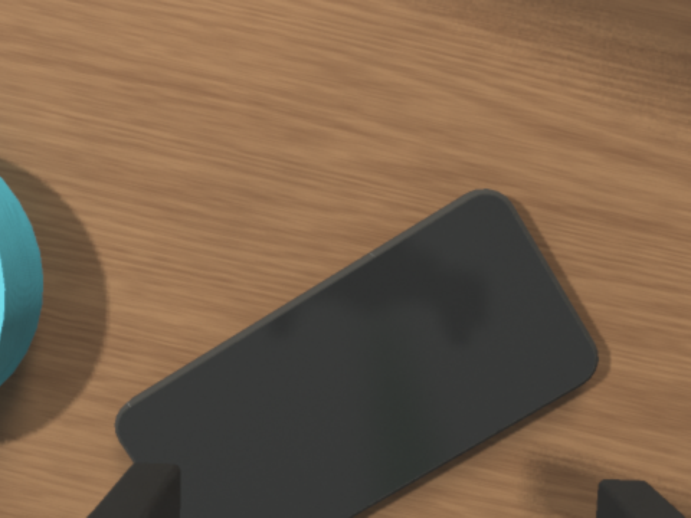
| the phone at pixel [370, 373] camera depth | 0.211 meters |
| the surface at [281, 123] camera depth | 0.210 meters |
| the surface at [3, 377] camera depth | 0.216 meters |
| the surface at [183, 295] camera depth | 0.217 meters |
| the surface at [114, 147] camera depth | 0.212 meters |
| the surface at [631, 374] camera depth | 0.217 meters |
